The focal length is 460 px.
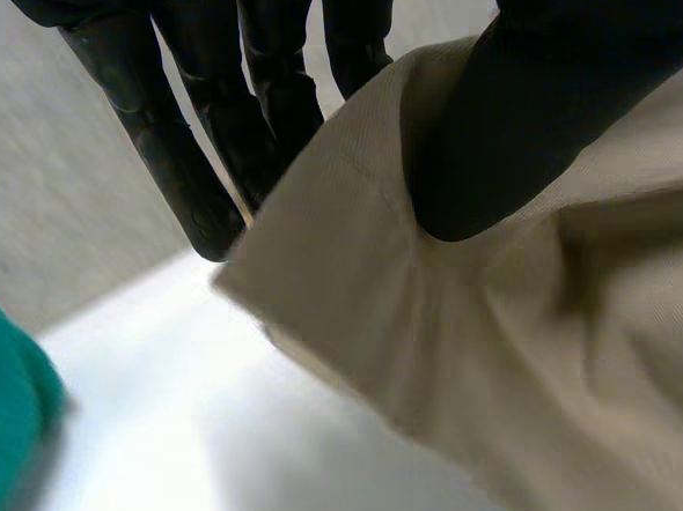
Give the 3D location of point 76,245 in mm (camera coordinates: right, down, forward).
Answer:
(-344, -13, 586)

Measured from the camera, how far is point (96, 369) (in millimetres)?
391

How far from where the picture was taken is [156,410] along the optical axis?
286 millimetres

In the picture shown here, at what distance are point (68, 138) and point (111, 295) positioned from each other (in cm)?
21.1

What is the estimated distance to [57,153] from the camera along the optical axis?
56.3cm

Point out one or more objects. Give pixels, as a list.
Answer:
- tan cloth (490, 354)

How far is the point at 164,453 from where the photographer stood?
245mm

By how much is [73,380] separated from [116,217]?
0.278 metres

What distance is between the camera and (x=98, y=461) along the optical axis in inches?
10.30

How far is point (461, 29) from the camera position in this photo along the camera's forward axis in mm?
872

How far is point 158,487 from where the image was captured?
0.733ft

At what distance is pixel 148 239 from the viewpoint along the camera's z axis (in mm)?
631

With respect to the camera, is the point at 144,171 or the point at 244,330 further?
the point at 144,171

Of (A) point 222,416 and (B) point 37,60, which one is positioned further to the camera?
(B) point 37,60

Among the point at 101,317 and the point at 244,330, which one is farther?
the point at 101,317

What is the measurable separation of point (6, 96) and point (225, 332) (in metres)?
0.433

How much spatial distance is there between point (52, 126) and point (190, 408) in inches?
18.31

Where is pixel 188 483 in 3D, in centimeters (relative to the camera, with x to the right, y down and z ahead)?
(-7.4, 11.1, 21.8)
